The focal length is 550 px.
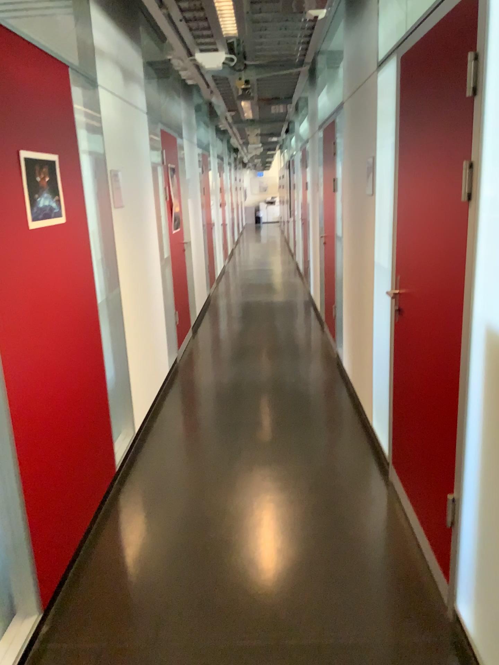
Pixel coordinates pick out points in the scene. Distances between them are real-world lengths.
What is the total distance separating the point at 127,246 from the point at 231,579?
2183 mm

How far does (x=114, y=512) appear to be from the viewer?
2795 millimetres

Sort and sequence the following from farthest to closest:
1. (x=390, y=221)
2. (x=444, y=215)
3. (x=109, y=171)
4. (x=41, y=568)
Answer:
(x=109, y=171) → (x=390, y=221) → (x=41, y=568) → (x=444, y=215)

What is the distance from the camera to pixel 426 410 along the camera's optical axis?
225 centimetres

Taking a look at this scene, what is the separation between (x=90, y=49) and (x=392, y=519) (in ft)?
9.47

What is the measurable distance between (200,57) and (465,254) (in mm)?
2306

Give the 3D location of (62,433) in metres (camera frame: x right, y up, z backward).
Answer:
(-0.78, -0.46, -2.31)

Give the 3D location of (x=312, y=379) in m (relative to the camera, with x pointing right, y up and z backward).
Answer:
(0.53, -0.45, -4.59)

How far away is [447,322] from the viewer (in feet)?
6.16

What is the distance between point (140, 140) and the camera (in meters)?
3.92

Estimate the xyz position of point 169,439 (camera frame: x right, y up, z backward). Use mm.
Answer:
(-518, -742, -3586)

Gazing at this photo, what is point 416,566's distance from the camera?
7.47 ft

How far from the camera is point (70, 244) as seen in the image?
96.3 inches

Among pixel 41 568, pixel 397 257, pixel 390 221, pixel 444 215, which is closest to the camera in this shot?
pixel 444 215

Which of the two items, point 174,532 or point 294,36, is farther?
point 294,36

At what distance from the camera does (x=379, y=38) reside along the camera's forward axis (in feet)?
9.59

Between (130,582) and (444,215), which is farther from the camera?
(130,582)

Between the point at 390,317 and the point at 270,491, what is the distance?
110 cm

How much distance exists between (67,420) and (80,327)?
0.47m

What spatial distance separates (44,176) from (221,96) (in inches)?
90.2

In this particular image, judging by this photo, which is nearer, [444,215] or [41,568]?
[444,215]

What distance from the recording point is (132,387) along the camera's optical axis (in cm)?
356

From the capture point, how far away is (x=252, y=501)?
282cm
